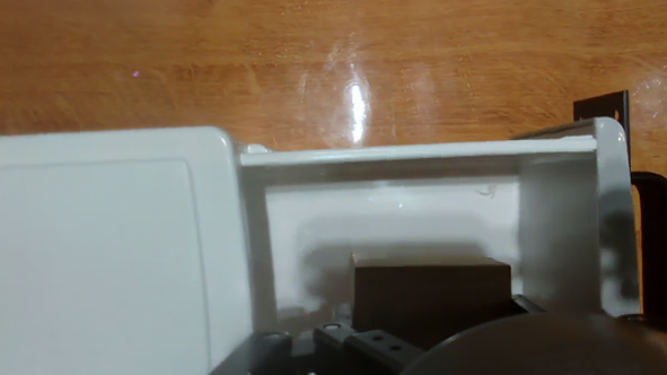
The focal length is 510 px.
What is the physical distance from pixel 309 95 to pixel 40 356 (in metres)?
0.248

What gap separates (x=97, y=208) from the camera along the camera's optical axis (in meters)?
0.174

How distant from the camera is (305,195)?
27.0 centimetres

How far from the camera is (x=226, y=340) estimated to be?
17.5 centimetres

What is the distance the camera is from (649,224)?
223 millimetres

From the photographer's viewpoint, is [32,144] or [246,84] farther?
[246,84]

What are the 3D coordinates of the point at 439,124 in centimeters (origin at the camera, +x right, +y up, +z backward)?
(7.7, 4.6, -37.2)

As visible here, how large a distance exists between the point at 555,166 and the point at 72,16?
0.342 m

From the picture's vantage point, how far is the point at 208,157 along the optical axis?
0.174 m

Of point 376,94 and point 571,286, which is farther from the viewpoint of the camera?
point 376,94

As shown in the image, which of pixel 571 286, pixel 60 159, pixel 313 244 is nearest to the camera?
pixel 60 159

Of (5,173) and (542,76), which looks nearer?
(5,173)

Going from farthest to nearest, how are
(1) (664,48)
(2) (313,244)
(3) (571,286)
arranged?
(1) (664,48) > (2) (313,244) > (3) (571,286)

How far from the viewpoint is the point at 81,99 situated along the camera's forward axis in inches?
14.75

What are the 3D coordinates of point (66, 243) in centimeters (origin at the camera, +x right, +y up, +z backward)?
(-9.0, -1.9, -17.4)

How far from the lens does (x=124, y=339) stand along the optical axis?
175 mm

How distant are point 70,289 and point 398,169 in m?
0.161

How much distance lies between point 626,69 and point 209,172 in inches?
13.04

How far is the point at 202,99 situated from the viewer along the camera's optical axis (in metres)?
0.374

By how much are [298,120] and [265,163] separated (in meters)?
0.191

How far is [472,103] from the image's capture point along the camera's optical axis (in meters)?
0.371

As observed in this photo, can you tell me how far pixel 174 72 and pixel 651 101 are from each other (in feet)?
1.140

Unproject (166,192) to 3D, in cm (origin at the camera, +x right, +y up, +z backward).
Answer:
(-5.7, -0.2, -17.4)
